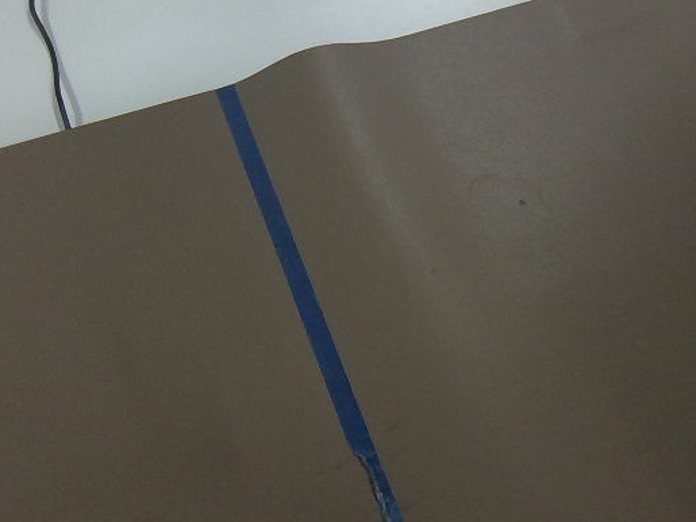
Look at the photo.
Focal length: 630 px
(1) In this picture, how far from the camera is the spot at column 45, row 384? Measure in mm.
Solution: 278 mm
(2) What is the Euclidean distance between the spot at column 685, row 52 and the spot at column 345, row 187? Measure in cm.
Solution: 21.9 cm
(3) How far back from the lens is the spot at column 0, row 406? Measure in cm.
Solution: 27.4 cm
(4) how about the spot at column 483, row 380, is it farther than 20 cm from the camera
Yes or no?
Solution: yes
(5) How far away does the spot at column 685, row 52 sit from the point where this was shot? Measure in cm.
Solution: 35.7 cm
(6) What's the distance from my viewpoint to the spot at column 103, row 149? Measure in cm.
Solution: 31.9 cm
